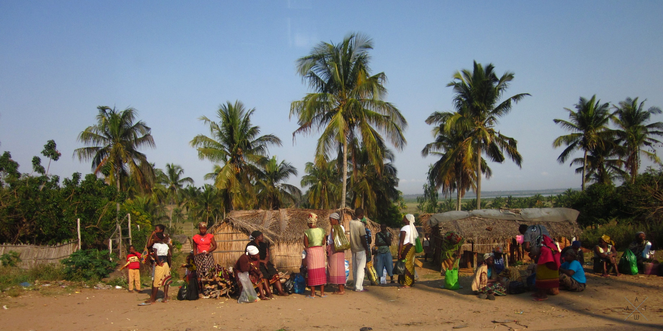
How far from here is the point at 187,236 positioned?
41625 mm

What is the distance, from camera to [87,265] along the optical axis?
11.0 meters

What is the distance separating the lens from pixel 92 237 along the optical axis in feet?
50.2

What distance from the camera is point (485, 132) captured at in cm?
2177

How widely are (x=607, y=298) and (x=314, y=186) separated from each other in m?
25.4

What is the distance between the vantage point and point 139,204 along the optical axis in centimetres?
3462

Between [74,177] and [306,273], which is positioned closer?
[306,273]

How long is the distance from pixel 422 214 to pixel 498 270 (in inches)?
401

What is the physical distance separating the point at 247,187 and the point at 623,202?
18.1m

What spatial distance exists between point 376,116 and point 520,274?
10247mm

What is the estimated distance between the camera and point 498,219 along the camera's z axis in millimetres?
15211

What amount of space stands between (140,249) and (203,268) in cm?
1101

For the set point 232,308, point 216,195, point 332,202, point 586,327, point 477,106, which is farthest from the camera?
point 332,202

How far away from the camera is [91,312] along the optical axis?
24.5 ft

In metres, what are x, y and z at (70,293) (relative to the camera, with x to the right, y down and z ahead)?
(-5.68, 2.78, 9.38)

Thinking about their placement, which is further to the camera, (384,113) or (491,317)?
(384,113)

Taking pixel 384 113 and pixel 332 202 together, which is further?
pixel 332 202

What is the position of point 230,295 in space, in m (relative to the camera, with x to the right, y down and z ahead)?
(-1.93, 2.51, 8.27)

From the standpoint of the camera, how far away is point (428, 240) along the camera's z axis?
671 inches

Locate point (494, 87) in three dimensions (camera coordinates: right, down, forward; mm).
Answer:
(8358, -4009, 22109)

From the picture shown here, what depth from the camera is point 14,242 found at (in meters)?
15.8

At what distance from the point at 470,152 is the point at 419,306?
16000mm

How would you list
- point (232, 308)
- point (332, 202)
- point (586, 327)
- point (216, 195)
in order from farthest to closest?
1. point (332, 202)
2. point (216, 195)
3. point (232, 308)
4. point (586, 327)
